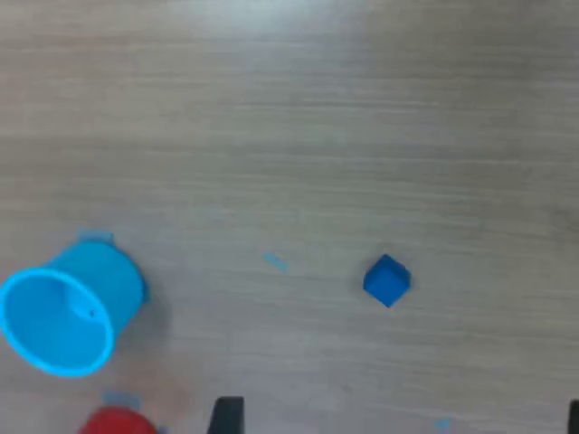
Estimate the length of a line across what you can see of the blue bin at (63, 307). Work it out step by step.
Real size ≈ 9.0 cm
Opposite edges: (49, 261), (104, 363)
Size in pixels = √((104 - 49)² + (363 - 261)²) = 116 px
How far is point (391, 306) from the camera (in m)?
0.455
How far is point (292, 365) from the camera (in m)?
0.497
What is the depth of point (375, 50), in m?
0.381
